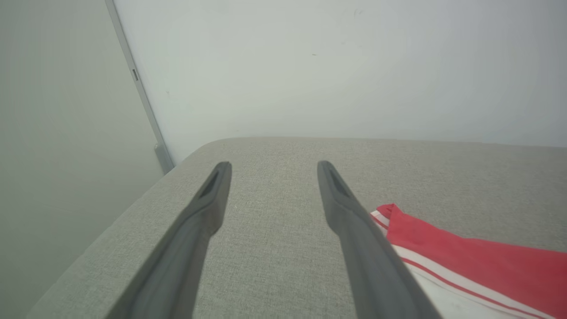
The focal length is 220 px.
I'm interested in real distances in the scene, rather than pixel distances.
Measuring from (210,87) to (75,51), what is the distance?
0.354m

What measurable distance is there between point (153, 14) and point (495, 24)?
2.903 ft

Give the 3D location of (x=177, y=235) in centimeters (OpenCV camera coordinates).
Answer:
(-3.4, 2.7, 6.9)

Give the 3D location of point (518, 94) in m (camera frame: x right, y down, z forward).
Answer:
(0.589, -0.146, 0.511)

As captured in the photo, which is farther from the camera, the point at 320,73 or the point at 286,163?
the point at 320,73

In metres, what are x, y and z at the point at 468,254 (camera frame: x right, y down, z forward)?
(0.188, 0.104, 0.210)

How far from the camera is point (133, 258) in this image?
0.858ft

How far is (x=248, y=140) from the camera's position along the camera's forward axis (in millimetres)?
525

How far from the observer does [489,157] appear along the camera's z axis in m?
0.355

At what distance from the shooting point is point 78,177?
0.580 m

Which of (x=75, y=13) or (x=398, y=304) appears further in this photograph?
(x=75, y=13)

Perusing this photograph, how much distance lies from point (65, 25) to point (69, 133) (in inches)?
10.69

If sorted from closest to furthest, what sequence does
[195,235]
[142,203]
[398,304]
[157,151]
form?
[398,304], [195,235], [142,203], [157,151]

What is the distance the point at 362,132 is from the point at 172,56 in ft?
2.095

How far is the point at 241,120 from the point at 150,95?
1.158 ft

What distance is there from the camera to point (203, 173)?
0.409 meters

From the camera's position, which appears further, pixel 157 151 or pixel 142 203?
pixel 157 151

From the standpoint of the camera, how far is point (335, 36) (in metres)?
0.549

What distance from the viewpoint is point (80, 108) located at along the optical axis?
568 mm

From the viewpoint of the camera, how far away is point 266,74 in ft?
2.096

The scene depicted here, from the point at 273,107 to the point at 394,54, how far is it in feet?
1.175

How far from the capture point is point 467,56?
0.502m

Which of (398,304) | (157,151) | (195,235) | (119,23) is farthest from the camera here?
(157,151)
